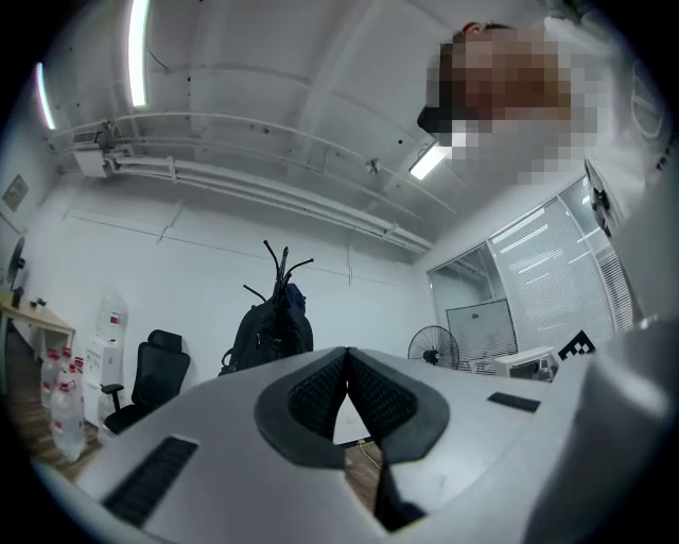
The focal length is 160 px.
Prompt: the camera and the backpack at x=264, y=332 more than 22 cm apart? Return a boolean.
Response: True

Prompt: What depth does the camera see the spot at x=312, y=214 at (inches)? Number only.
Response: 74.1

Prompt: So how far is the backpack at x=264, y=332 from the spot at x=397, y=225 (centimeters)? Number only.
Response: 196.6

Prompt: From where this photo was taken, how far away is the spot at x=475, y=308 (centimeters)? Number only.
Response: 203.4

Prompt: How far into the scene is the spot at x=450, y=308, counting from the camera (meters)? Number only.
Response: 2.244

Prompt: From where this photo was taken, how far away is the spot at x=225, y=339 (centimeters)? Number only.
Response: 125.9

